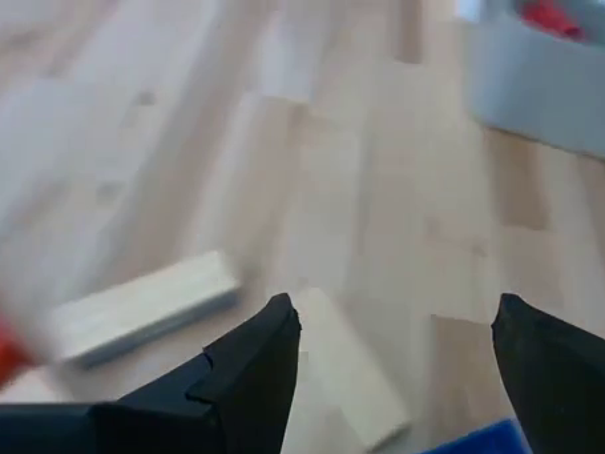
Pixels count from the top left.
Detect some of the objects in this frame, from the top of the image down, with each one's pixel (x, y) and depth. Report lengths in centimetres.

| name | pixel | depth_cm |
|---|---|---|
| wooden block | [93, 329] | 17.7 |
| wooden block | [345, 366] | 19.2 |

